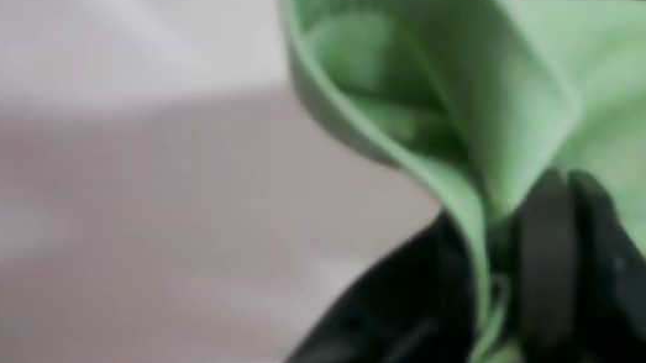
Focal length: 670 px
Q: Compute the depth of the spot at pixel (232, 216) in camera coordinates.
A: It's 22.7cm away.
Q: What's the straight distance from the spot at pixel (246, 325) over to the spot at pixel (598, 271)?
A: It comes to 15.5cm.
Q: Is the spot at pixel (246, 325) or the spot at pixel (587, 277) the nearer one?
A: The spot at pixel (587, 277), it seems.
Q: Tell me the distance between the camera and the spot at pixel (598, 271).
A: That's 8.8cm.
